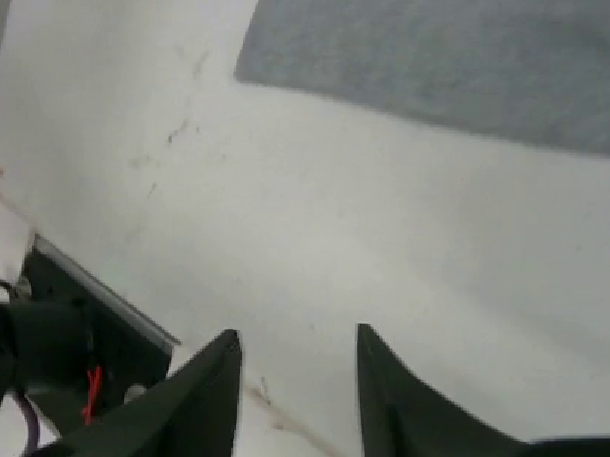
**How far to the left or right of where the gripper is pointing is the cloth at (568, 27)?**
right 10.9 centimeters

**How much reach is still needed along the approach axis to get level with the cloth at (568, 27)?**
about 14.3 centimeters

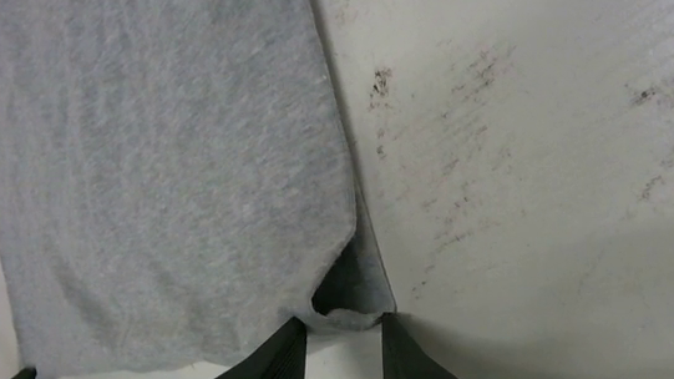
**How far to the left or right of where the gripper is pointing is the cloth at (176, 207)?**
left 7.5 centimeters

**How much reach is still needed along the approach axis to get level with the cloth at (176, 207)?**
about 7.5 centimeters

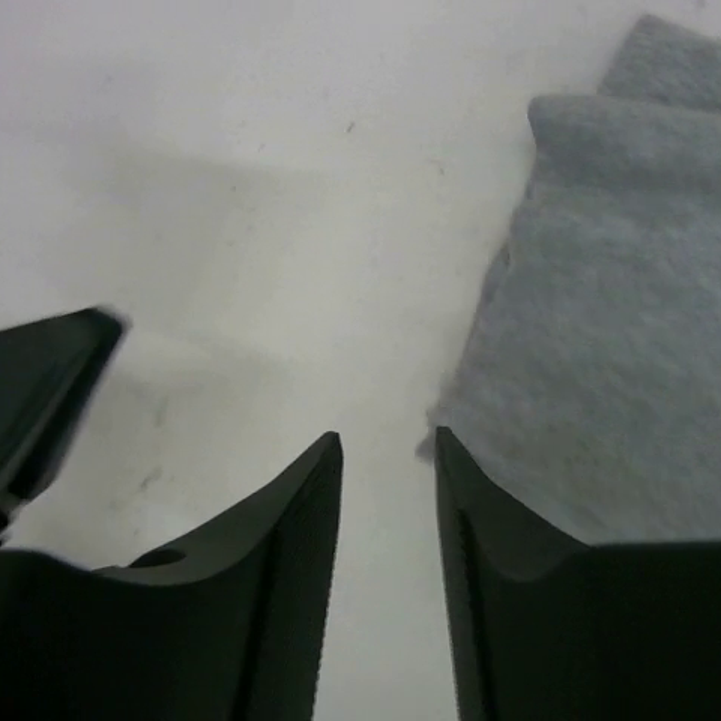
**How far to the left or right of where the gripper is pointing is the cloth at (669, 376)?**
right 10.0 centimeters

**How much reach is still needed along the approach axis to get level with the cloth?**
about 5.2 centimeters

